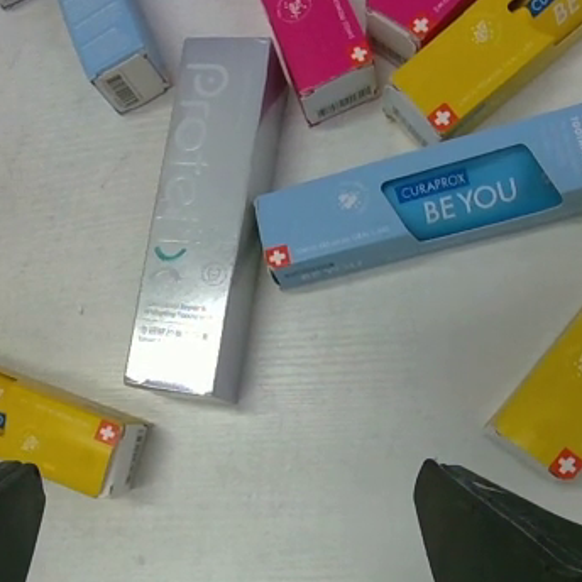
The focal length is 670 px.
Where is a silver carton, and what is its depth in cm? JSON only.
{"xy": [200, 214], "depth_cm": 30.0}
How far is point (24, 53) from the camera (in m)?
0.380
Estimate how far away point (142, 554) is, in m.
0.327
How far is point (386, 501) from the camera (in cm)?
30.2
